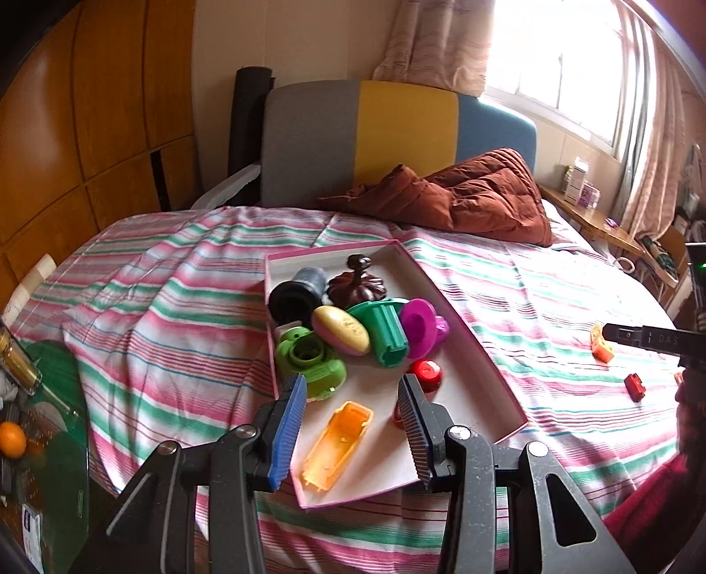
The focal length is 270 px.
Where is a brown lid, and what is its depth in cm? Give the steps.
Location: (357, 285)
Endpoints: (328, 288), (373, 275)
Span in the image = √((373 - 328)² + (288 - 275)²) = 47 px
Real span ≈ 5.1 cm
Depth = focal length × real span / span in the image = 270 × 5.1 / 47 = 29.3 cm
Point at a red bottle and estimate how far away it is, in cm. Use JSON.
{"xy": [426, 373], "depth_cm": 16.6}
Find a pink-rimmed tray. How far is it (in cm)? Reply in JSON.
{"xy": [463, 335], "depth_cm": 25.8}
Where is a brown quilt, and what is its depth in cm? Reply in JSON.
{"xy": [463, 198], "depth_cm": 48.2}
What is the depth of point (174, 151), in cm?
90.0
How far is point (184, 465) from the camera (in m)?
0.060
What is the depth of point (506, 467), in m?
0.061
